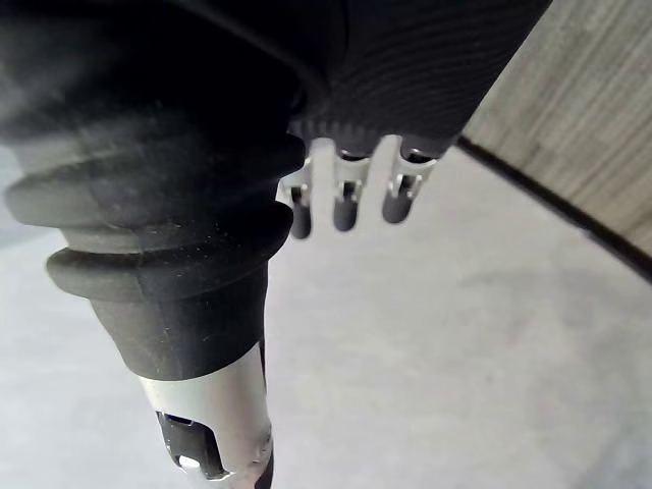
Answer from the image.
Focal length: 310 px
Query: what is distance of point <387, 269> to the camera
Reply in plain English.
Result: About 54.5 cm.
Query: what is distance of point <410, 385> to the camera
Reply in plain English.
Result: About 43.5 cm.
Query: what is distance of point <137, 459> to the camera
Reply in plain English.
Result: About 35.8 cm.
Query: what is distance of point <545, 148> to the camera
Reply in plain English.
Result: About 63.5 cm.
Query: what is distance of point <462, 319> to the camera
Reply in plain English.
Result: About 50.3 cm.
